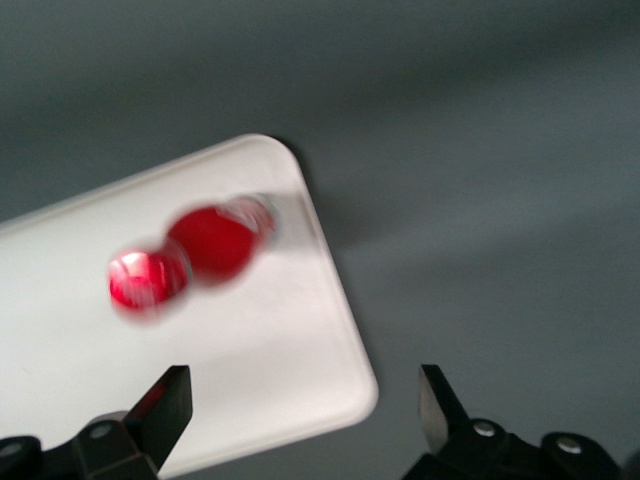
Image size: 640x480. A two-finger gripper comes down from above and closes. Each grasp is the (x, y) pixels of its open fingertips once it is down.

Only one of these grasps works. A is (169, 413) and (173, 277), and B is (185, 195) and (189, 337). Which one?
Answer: B

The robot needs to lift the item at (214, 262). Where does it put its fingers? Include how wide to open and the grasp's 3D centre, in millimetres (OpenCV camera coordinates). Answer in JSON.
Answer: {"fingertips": [[168, 198], [199, 329]], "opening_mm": 72, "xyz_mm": [-74, 13, 201]}

